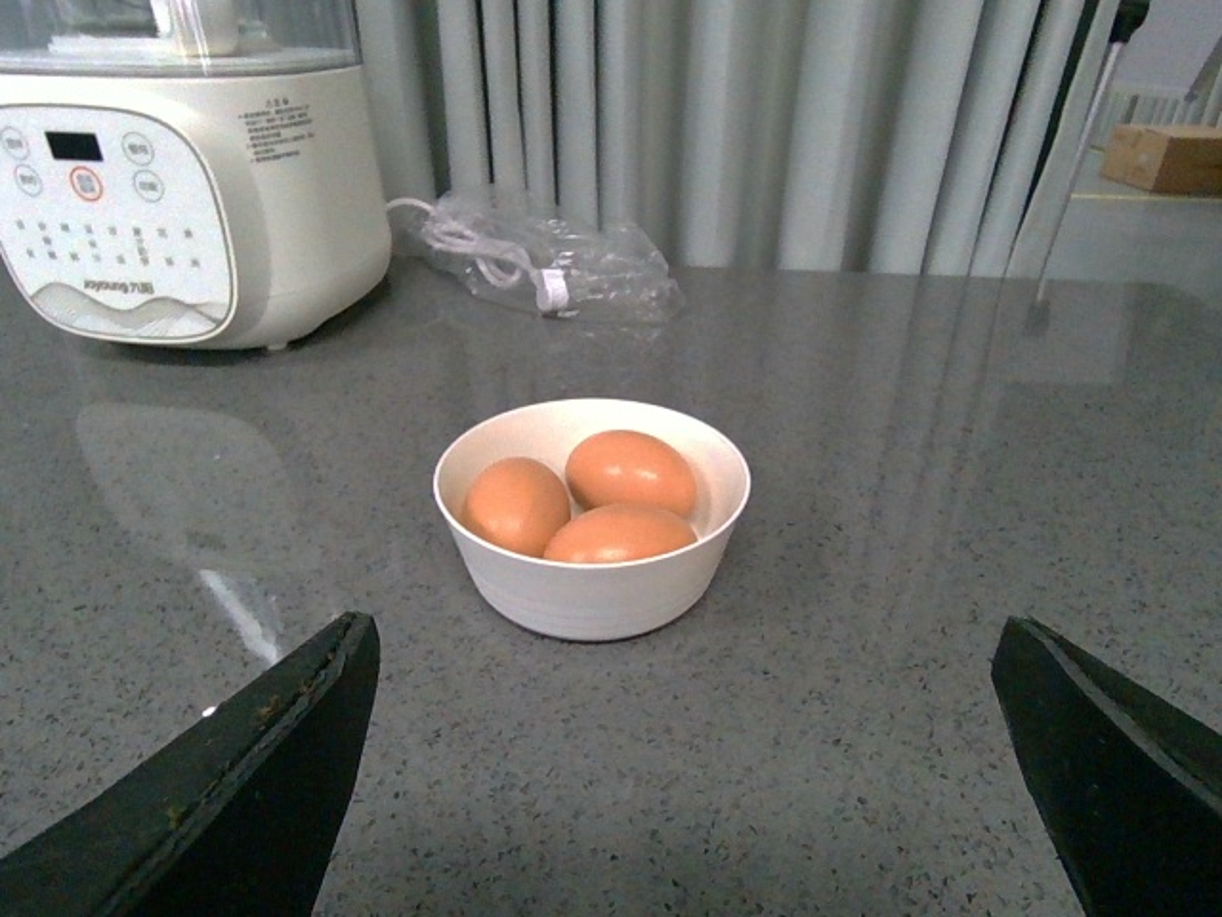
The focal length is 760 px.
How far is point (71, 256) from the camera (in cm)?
43.9
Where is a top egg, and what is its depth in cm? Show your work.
Position in the image: (617, 467)
Opposite edges: (566, 465), (693, 475)
Apparent span = √((693 - 566)² + (475 - 465)²) = 127 px
Actual span ≈ 5.3 cm
Distance = focal length · actual span / apparent span = 760 · 5.3 / 127 = 31.7 cm
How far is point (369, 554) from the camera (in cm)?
31.9
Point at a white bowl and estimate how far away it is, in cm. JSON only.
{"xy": [558, 600], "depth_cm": 25.2}
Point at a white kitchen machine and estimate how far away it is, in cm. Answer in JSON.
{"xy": [193, 201], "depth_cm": 41.4}
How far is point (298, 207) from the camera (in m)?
0.455
